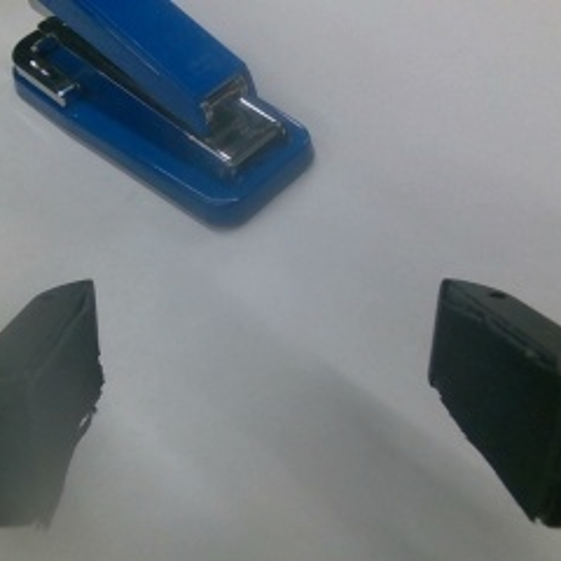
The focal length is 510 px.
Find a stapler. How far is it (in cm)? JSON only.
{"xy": [162, 99], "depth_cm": 16.2}
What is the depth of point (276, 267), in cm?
15.8
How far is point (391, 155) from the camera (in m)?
0.178
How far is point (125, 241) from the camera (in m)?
0.170
